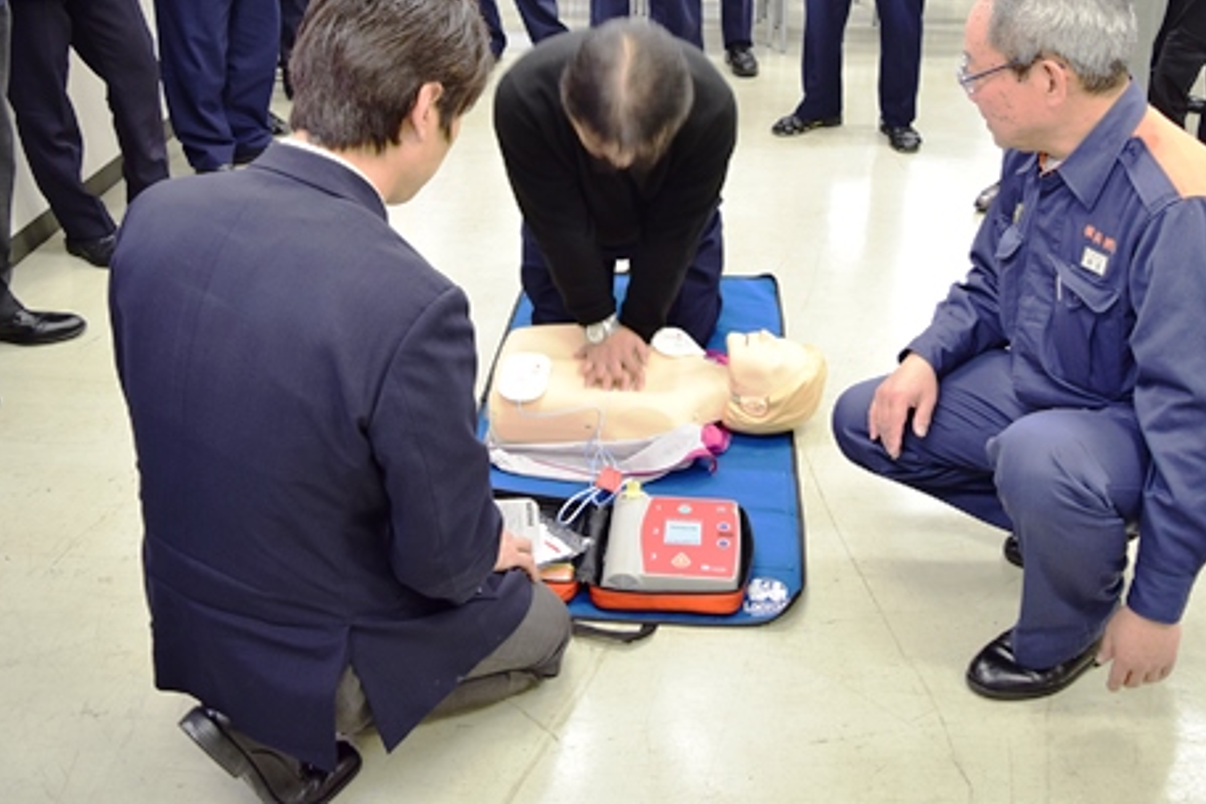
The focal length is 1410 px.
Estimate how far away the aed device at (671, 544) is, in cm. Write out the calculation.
Opposite edges: (607, 538), (742, 538)
True size ≈ 23.3 cm
Size in pixels = 742 - 607 = 135 px
Depth = focal length · true size / size in pixels = 1410 · 23.3 / 135 = 243.4 cm
